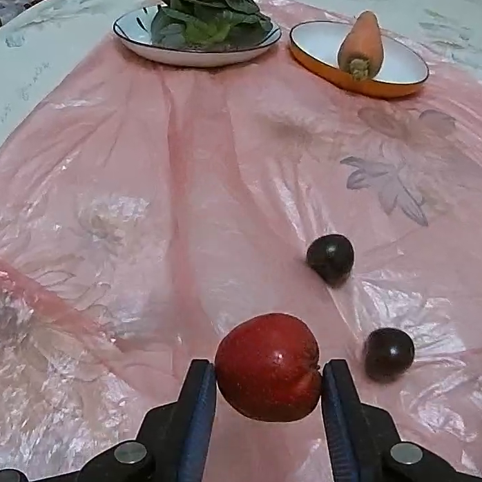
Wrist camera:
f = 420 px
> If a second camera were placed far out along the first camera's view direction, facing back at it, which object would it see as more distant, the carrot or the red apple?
the red apple
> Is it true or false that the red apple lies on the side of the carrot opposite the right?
true
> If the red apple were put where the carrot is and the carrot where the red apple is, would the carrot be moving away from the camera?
no
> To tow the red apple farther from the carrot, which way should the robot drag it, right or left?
left
